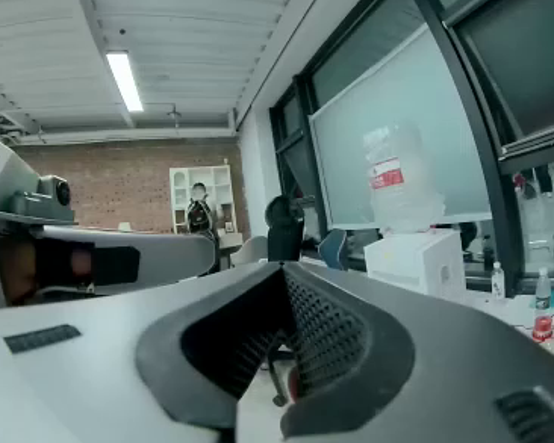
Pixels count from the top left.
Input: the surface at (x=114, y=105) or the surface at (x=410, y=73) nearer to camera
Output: surface at (x=410, y=73)
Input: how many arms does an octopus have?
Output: eight
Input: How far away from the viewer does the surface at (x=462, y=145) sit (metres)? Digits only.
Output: 0.99
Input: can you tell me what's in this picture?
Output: it's a wide-angle view over a grey and black robot part into a room with a brick wall, a white shelf, a couple of people, a large clear water jug and dark-framed windows.
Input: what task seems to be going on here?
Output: no clear task, the gripper isn't holding anything
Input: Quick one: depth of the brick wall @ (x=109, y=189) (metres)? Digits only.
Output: 3.37
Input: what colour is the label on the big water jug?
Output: red and white
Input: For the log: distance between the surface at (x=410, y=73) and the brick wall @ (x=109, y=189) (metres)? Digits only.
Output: 4.36
